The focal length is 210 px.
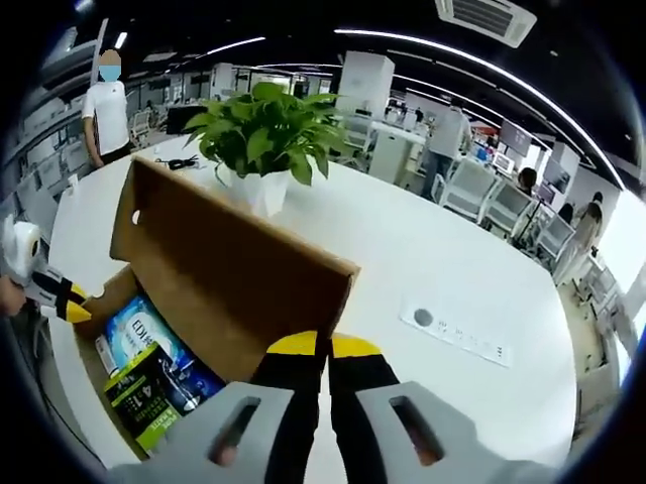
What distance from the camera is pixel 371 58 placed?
347.5cm

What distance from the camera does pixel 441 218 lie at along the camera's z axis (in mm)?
698

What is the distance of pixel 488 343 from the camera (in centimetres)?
30.8

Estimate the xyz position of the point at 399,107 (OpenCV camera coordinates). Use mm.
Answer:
(2050, -3600, 4755)

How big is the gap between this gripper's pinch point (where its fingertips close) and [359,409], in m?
0.08

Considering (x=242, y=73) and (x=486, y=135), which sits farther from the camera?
(x=242, y=73)

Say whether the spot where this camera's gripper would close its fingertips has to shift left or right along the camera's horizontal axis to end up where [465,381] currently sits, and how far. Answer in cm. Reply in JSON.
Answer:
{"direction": "right", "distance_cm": 23.6}

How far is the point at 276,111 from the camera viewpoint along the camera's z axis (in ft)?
1.20

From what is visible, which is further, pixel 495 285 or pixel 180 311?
pixel 495 285

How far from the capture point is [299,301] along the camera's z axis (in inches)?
5.74

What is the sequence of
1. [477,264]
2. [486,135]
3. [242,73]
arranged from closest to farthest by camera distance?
[477,264] → [486,135] → [242,73]

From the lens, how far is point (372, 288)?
0.40 m

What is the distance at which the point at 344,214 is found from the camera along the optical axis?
59.4cm

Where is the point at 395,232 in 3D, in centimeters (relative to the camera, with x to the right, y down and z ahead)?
(19.6, -1.8, 56.6)

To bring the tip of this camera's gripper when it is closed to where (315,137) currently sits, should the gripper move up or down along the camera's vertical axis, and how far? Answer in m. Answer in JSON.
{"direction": "up", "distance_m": 0.277}

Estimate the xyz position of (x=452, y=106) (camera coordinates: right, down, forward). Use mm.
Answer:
(1466, -1514, 1747)

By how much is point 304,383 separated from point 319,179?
737mm

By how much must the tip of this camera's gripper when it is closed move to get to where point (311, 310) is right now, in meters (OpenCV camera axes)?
(-0.020, -0.006, 0.014)

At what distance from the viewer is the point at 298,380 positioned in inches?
2.59

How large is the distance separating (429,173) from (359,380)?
258.6cm

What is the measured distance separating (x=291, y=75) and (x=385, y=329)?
21.562 feet

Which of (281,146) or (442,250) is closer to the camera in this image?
(281,146)

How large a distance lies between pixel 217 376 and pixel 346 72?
555.2 centimetres

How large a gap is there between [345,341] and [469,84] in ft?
20.30

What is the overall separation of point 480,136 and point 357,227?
619.9cm

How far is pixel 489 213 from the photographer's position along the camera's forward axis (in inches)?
66.89

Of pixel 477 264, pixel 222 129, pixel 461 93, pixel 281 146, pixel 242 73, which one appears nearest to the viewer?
pixel 222 129
